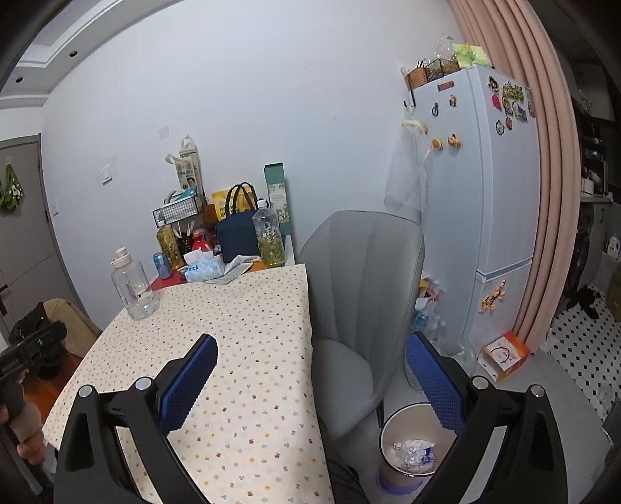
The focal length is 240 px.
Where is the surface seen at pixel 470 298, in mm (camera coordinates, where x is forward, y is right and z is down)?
(912, 731, 151)

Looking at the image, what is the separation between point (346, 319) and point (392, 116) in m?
1.035

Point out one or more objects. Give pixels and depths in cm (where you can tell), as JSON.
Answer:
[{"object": "white fridge", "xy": [485, 213], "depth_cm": 72.5}, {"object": "grey chair", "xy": [365, 295], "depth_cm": 72.2}, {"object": "round trash bin", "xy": [392, 461]}, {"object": "orange box", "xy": [505, 355], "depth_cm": 88.4}]

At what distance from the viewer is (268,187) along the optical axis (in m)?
1.072

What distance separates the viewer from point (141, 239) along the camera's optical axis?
3.810ft

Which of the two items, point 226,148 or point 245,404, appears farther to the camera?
point 226,148

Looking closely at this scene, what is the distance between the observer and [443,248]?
3.521 feet

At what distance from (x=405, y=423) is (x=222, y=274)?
2.631ft

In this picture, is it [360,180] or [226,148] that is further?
[360,180]

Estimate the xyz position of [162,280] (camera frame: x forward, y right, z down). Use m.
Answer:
(0.895, -0.643, 0.064)

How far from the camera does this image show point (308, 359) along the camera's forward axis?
44.5 cm

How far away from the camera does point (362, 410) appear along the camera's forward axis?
0.576 meters

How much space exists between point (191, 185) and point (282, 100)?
61.0 centimetres

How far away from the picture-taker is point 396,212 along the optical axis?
1235 millimetres

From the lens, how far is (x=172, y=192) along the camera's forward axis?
102.8cm

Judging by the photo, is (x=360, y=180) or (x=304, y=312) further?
(x=360, y=180)

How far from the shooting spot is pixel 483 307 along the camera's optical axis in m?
0.867

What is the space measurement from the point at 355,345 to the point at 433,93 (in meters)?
1.134
